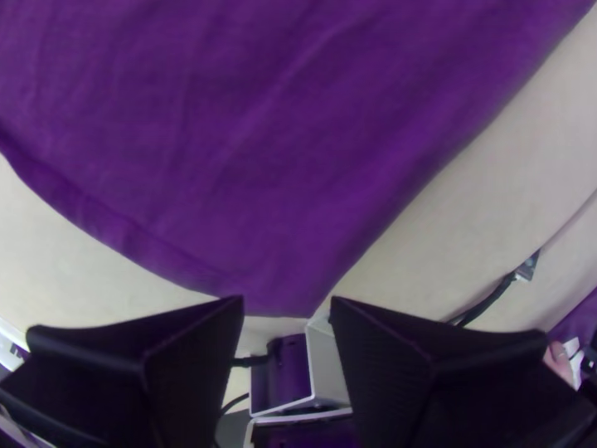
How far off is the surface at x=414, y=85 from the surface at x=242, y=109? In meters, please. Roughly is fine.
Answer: 0.07 m
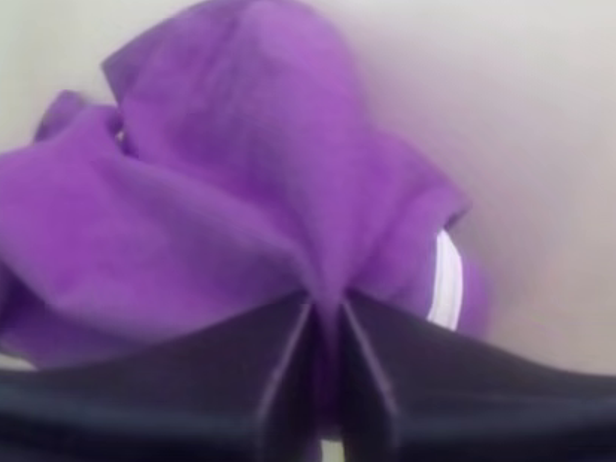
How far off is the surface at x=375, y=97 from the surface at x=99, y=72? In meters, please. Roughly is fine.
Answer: 0.24 m
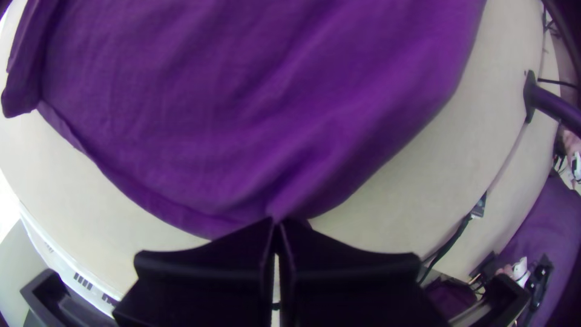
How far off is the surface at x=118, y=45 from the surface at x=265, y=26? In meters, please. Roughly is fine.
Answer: 0.09 m
